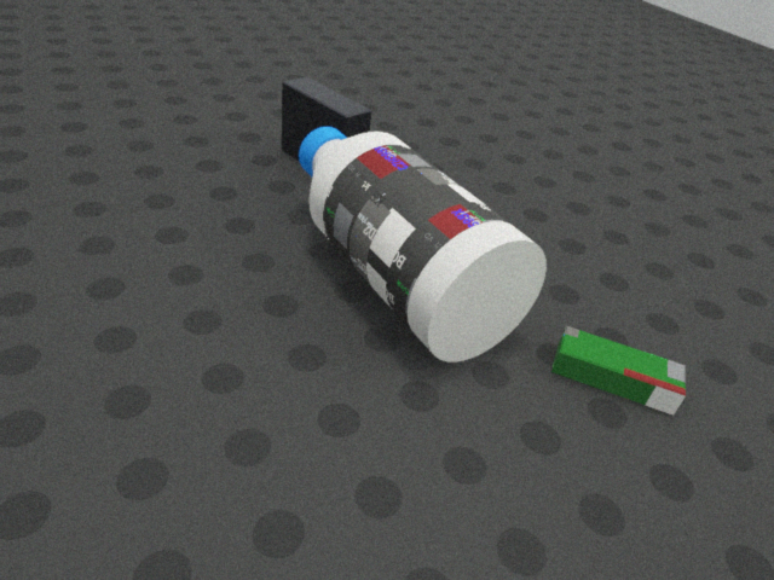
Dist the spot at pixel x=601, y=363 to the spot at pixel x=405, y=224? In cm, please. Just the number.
10
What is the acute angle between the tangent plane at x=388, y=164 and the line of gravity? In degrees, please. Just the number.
75
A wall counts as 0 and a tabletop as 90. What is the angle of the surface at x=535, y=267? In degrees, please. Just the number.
0
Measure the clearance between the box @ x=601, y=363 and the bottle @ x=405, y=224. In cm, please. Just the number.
2
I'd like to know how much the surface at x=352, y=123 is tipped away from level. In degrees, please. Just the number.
90
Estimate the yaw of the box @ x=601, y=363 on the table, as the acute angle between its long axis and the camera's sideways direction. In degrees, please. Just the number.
22
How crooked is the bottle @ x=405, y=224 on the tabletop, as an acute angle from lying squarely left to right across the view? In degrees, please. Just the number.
57
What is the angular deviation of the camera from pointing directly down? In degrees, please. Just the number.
52
